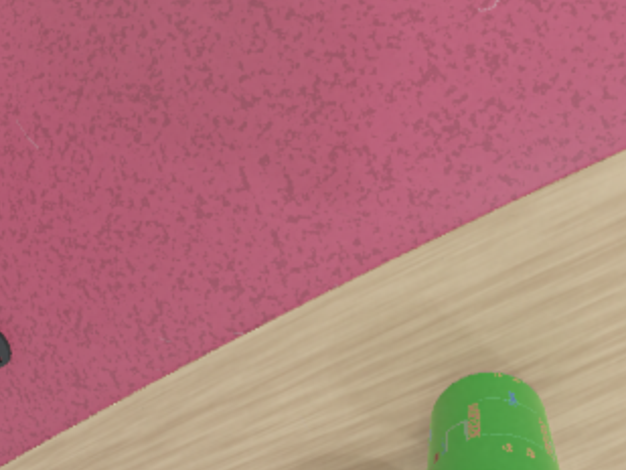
From point (363, 17), how far is the can at (521, 452)?
1. 4.7 cm 2. 17.7 cm 3. 34.5 cm 4. 9.1 cm

2. 17.7 cm

Find the distance between point (618, 140) and the camera.
1. 24.1 cm 2. 48.9 cm 3. 11.8 cm 4. 99.4 cm

1. 24.1 cm

camera to the can at (521, 452) distance pls
1. 32.9 cm 2. 20.7 cm

2. 20.7 cm

